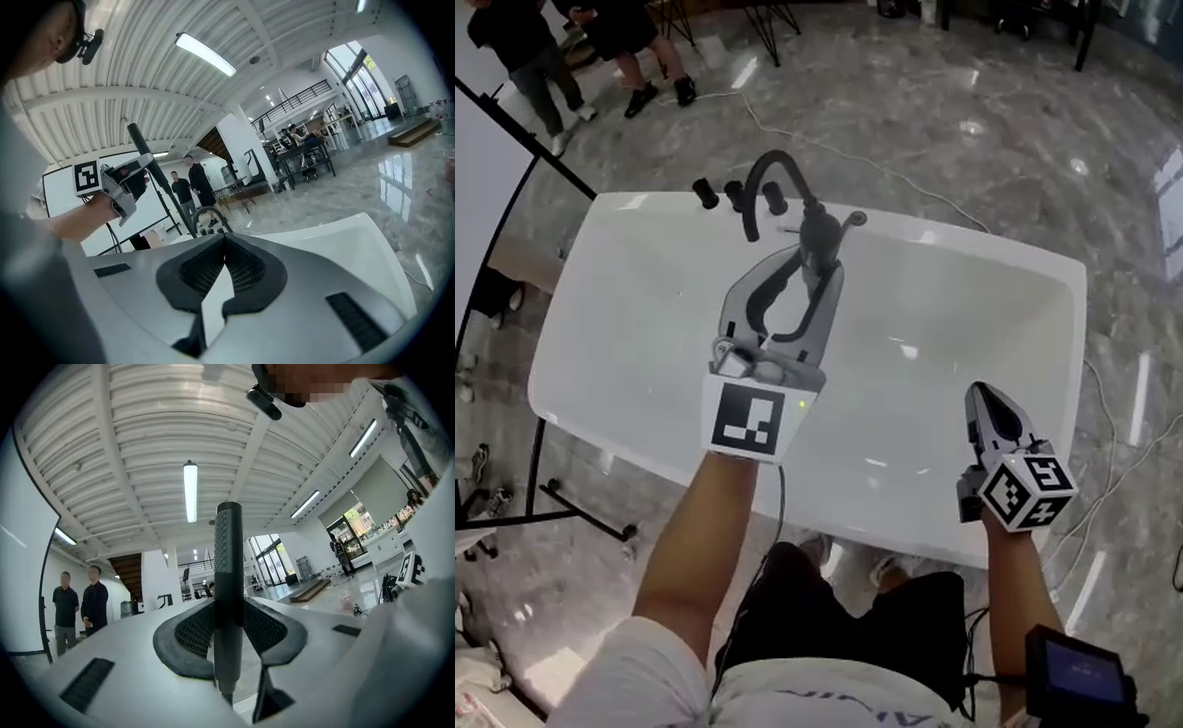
1. Looking at this photo, what's the depth of point column 269, row 170?
1) 2.67 m
2) 4.96 m
1
2. How much distance separates the camera from point column 190, row 209?
1) 2.88 m
2) 5.31 m
1
3. How far is it from point column 318, row 160 over to point column 307, row 197?
1) 0.23 m
2) 0.47 m
3) 0.11 m
4) 0.96 m
4
4. What's the distance to point column 307, row 197 from the camera position?
1) 0.90 m
2) 0.50 m
3) 2.93 m
4) 1.62 m
4
5. What's the z-distance of point column 192, row 143 from the camera?
1) 0.90 m
2) 4.05 m
3) 1.91 m
4) 0.42 m
2
6. Guess how far point column 133, row 117 is from the lens.
1) 1.17 m
2) 1.65 m
2
7. 3.8 m — is point column 183, row 113 closer than that to the camera?
1) No
2) Yes
2
8. Tell me how far into the scene point column 318, row 160 sits, measured from the camera.
1) 1.19 m
2) 1.88 m
2
